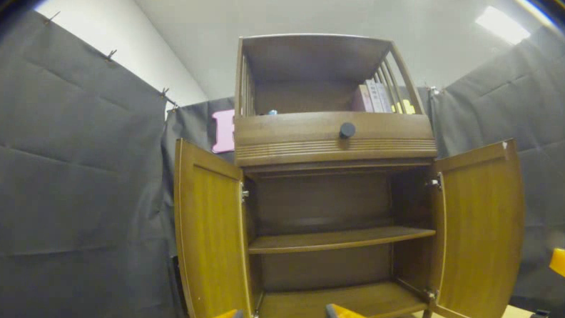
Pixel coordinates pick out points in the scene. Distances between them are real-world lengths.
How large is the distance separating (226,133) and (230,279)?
5.363 ft

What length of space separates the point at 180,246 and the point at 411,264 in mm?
810

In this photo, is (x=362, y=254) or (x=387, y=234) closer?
(x=387, y=234)

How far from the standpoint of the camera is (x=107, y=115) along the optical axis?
1299mm

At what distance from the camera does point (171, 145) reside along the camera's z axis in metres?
1.966

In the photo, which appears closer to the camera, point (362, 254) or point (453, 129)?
point (362, 254)

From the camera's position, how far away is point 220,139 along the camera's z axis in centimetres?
192.5

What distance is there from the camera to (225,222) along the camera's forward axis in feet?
1.621

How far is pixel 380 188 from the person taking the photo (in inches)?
38.21

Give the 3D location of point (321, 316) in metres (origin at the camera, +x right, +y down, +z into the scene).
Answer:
(0.131, 0.561, 0.559)

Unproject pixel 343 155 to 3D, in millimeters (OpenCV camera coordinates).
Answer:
(173, -15, 633)

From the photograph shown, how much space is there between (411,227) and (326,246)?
0.350 m

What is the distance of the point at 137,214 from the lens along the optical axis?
1.392 m

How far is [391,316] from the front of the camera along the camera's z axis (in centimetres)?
49.1

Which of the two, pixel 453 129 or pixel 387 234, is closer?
pixel 387 234

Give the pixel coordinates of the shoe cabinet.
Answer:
(334, 217)

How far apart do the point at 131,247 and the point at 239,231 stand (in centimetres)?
123.7

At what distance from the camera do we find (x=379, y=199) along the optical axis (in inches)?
37.67
